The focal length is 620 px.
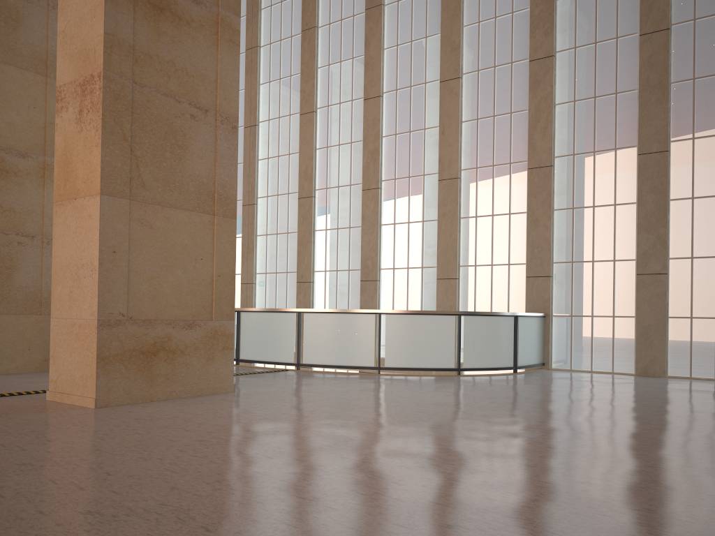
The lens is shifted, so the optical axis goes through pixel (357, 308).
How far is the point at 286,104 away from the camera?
2643cm

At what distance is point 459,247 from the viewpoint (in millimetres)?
21483

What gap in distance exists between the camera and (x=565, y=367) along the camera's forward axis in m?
19.3

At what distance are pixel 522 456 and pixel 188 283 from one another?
23.5ft

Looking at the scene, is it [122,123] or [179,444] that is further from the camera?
[122,123]

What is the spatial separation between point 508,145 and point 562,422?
13.3m

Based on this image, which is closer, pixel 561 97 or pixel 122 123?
pixel 122 123

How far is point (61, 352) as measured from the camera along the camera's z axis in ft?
35.3

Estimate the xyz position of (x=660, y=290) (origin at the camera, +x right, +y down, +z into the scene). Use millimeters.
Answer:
(8631, -508, 17618)

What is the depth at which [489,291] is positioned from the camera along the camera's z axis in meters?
20.8

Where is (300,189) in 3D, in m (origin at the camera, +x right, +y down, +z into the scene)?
(-2.36, -4.95, 25.67)

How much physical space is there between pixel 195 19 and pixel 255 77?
16.4m

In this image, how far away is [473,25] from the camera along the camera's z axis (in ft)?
70.2

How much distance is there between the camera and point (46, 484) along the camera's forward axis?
5.64 meters

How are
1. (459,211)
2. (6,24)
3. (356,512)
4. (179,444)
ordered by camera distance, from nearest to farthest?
(356,512) → (179,444) → (6,24) → (459,211)

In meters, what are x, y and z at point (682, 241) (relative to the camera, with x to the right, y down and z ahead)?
(9.18, -1.90, 17.45)

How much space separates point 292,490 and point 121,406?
585cm

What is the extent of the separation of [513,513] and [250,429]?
442cm

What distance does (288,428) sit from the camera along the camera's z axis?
8.60 meters

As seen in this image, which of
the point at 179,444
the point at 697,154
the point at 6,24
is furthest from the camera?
the point at 697,154

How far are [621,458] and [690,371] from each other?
11867mm

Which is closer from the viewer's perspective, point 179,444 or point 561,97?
point 179,444

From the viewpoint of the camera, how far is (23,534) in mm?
4380
